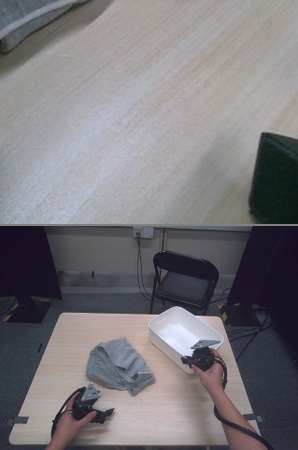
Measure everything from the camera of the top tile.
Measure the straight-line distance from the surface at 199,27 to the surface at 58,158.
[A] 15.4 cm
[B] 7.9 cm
B
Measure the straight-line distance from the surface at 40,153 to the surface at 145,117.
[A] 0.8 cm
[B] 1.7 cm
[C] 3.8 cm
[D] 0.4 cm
C
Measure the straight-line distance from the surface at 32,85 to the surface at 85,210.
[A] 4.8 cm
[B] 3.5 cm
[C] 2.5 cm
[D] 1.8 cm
A
